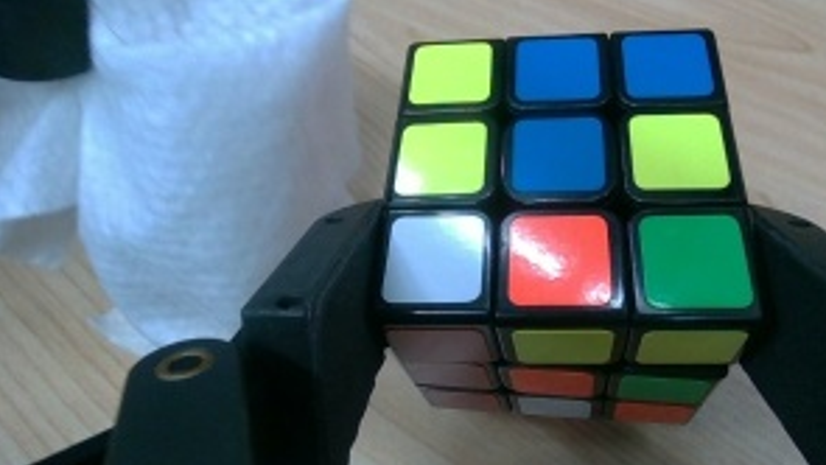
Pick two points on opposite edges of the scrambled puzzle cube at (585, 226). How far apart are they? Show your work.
Physical span ≈ 4.7 cm
Edges: (385, 226), (746, 226)
Span in the image = 746 - 385 = 361 px
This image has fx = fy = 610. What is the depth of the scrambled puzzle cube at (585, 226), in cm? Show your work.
Depth = focal length × physical span / span in the image = 610 × 4.7 / 361 = 7.9 cm
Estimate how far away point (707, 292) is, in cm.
7.2
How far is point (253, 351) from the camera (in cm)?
6.3
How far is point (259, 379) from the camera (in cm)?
6.4
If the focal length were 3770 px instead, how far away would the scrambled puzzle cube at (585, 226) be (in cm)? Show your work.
Depth = focal length × physical span / span in the image = 3770 × 4.7 / 361 = 49.1 cm
